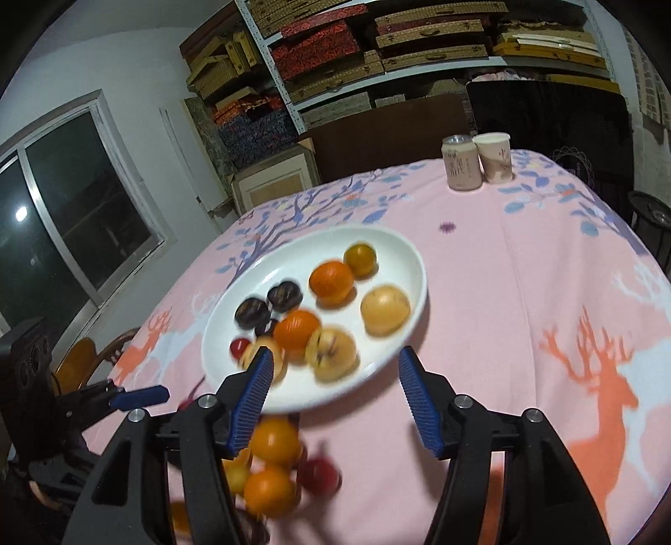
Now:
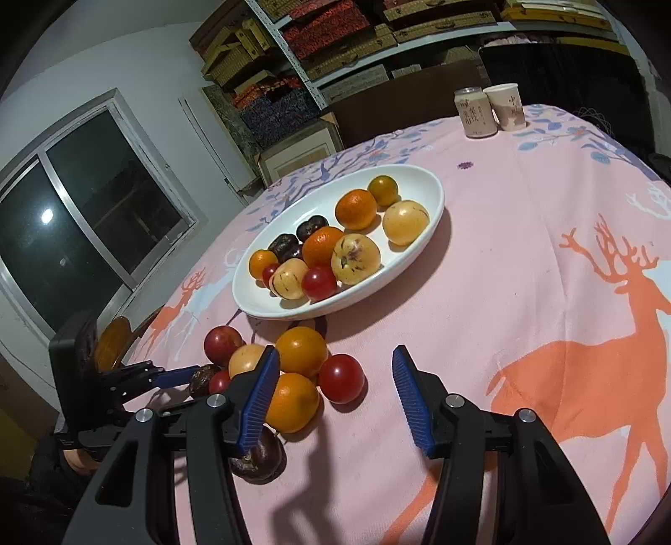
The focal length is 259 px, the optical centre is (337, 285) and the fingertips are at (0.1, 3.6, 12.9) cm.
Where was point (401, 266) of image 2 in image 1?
[378, 366]
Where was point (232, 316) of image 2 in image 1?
[199, 381]
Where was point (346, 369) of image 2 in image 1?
[320, 472]
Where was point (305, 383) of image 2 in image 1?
[282, 476]
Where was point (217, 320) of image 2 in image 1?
[185, 381]
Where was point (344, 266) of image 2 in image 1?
[319, 363]
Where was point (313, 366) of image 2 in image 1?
[289, 459]
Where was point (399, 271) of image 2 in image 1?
[376, 369]
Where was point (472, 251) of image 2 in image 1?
[450, 342]
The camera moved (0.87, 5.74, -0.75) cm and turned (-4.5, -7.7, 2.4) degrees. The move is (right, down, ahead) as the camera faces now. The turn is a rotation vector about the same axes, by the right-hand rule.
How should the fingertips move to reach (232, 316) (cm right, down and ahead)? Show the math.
In image 1: (199, 381)
Lens distortion: too large to triangulate
Depth by eye ≈ 30.4 cm
Right of the camera ≈ -13.2 cm
Down from the camera ≈ 3.9 cm
From the fingertips = (right, down, depth) - fingertips = (-13.2, 3.9, 30.4) - (0.1, 3.6, 12.9) = (-13.3, 0.3, 17.5) cm
Would the fingertips close on that exact spot? no
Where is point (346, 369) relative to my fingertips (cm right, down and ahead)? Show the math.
In image 1: (320, 472)
Lens distortion: too large to triangulate
Depth by eye ≈ 14.7 cm
Right of the camera = (x - centre x) · depth / focal length = (346 - 337) · 14.7 / 259 = 0.5 cm
Down from the camera = (y - centre y) · depth / focal length = (369 - 285) · 14.7 / 259 = 4.8 cm
From the fingertips = (right, down, depth) - fingertips = (0.5, 4.8, 14.7) - (0.1, 3.6, 12.9) = (0.4, 1.2, 1.8) cm
Would the fingertips close on that exact spot? maybe
